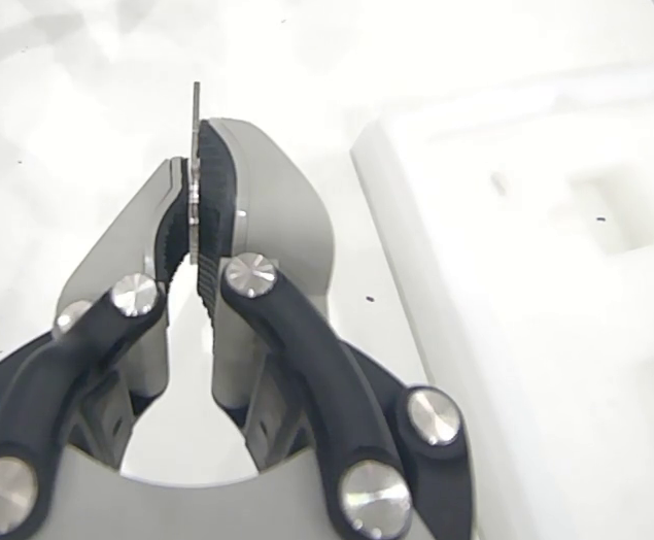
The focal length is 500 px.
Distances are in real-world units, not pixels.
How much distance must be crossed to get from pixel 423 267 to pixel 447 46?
6.31 inches

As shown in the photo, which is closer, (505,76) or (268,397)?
(268,397)

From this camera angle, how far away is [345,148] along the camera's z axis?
0.278 metres

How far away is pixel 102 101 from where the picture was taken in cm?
24.7

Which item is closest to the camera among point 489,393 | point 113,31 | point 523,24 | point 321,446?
point 321,446

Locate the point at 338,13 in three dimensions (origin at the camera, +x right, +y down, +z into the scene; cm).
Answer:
(0.9, -16.0, 29.8)

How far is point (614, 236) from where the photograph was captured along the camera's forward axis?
26.3 cm

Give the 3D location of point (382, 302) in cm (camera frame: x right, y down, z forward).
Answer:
(2.4, 1.6, 26.4)

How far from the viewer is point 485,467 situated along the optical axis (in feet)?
0.752

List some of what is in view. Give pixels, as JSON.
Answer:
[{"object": "key", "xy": [196, 120]}]

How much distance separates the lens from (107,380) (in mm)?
74

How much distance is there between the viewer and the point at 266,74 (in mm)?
276

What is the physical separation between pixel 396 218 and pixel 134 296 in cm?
18.0

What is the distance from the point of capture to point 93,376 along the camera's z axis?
7.1 centimetres

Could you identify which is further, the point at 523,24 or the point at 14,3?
the point at 523,24

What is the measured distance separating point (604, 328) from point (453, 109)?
11.6 cm

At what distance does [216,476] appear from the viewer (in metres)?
0.227
